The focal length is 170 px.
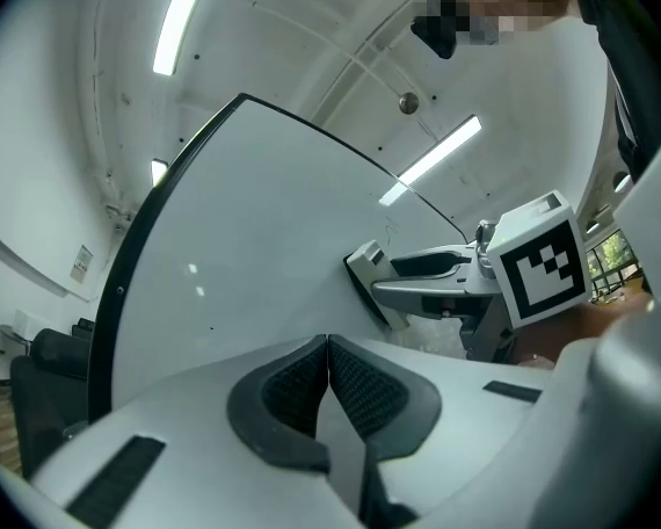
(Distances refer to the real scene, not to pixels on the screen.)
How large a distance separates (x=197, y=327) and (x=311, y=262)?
130 millimetres

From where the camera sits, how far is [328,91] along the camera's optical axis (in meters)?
1.311

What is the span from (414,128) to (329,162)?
2622mm

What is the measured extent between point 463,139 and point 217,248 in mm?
2369

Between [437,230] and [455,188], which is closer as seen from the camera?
[437,230]

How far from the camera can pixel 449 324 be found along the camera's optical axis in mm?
338

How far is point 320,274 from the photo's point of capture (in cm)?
20.1

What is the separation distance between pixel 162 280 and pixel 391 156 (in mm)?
3060

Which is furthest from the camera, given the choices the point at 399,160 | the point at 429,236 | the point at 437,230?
the point at 399,160

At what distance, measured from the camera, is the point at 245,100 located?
27.1cm

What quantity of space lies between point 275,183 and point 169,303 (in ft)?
0.627

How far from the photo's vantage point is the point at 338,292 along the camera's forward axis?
204 mm

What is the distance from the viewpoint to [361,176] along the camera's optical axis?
387 millimetres

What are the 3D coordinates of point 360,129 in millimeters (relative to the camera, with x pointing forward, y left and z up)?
(1950, -416, 1802)

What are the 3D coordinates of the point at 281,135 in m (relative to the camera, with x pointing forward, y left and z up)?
(0.284, 0.095, 0.254)

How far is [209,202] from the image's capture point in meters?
0.156

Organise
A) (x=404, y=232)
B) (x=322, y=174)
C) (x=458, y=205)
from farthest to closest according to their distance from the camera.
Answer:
(x=458, y=205) → (x=404, y=232) → (x=322, y=174)

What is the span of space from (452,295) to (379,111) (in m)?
2.573

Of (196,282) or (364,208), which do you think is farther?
(364,208)

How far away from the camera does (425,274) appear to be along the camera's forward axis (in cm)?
21.5

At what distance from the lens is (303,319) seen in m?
0.166

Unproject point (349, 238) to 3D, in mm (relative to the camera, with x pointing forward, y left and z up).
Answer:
(258, -29, 39)

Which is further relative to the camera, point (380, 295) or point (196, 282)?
point (380, 295)
